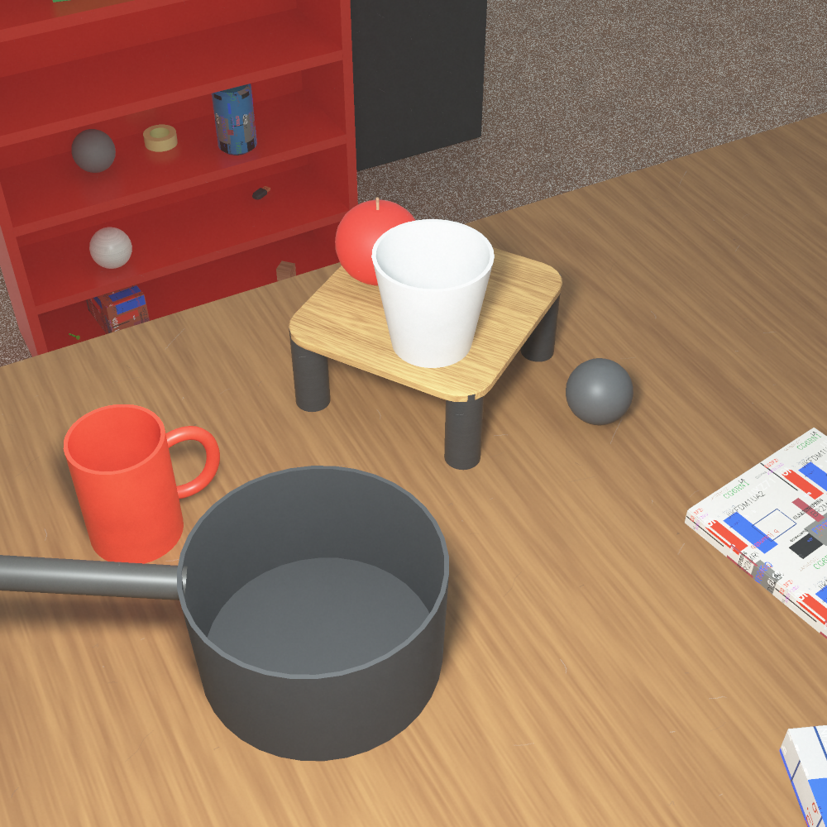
Confirm or deny: the cup near (x=432, y=265) is wider than 20 centimetres.
No.
To grasp the mug near (x=139, y=493), what opening width is needed (centimetres)? A rough figure will do. Digits only.
11
Does the width of the ball near (x=599, y=391) exceed 8 centimetres?
No.
Could you work out the distance between the cup near (x=432, y=265) and the mug near (x=139, y=493) (centimetres)? A rough figure will do. Digits only.
28
